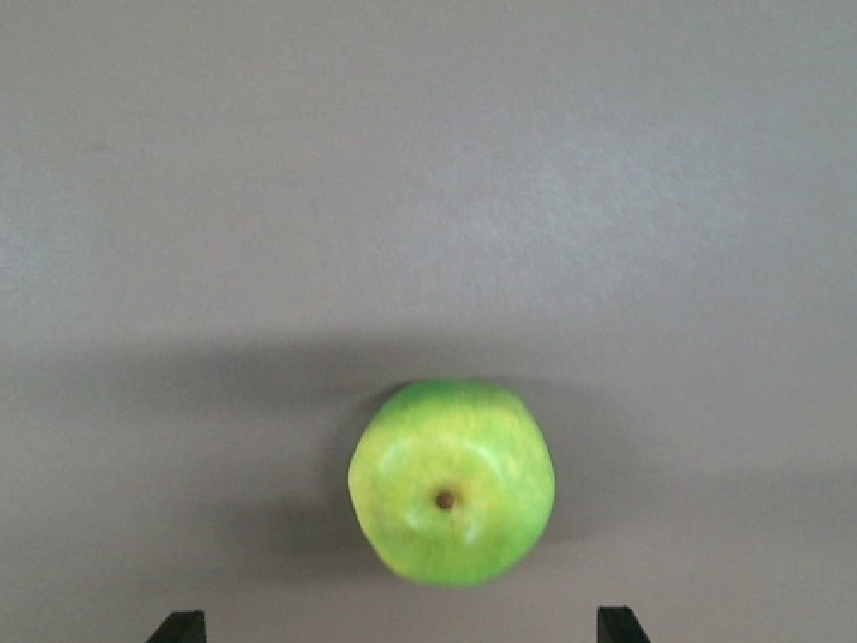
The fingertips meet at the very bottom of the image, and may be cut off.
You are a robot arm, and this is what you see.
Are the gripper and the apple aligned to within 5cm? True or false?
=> true
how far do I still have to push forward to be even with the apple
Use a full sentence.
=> The forward offset of the apple from the gripper's fingertips along the tool axis is 6.8cm.
